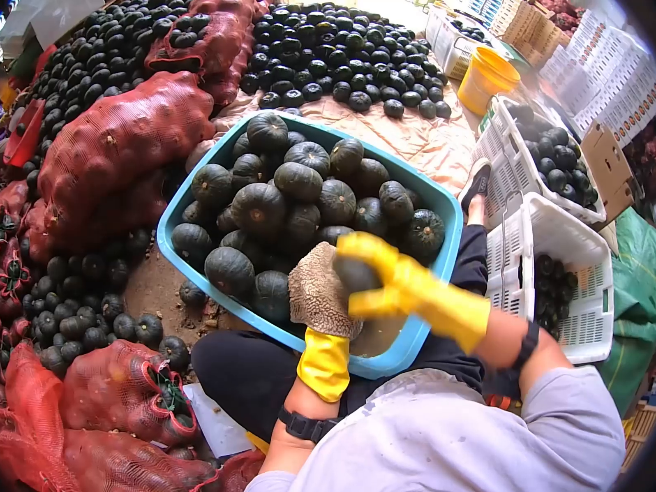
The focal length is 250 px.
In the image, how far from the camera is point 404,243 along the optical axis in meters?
0.537

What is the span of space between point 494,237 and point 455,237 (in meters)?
0.324

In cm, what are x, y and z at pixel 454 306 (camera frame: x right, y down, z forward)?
(17.1, 8.1, 30.3)

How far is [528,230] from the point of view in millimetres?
499

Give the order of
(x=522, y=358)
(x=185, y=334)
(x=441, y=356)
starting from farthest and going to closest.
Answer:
(x=185, y=334) > (x=441, y=356) > (x=522, y=358)

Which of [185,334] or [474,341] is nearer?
[474,341]

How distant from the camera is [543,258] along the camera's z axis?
736 mm

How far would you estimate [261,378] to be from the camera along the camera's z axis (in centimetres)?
33.7

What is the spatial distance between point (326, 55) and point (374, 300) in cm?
115.3

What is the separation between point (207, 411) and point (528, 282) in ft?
3.091

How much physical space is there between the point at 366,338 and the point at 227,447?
0.564 meters

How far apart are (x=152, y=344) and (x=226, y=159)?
0.609 m

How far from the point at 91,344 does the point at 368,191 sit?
0.951 meters

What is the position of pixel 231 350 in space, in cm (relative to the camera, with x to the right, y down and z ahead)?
(-14.6, 16.1, 34.2)

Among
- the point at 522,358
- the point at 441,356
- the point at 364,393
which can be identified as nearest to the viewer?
the point at 522,358

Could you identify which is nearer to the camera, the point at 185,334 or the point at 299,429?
the point at 299,429

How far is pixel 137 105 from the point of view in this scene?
0.555 meters

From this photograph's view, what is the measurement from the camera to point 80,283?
1.804 feet

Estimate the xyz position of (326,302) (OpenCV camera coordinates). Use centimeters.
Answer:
(-0.2, 8.6, 37.8)

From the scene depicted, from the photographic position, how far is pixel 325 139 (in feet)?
1.843

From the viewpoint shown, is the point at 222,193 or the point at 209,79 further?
the point at 209,79

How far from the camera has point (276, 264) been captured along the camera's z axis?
540 mm

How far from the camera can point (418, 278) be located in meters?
0.350
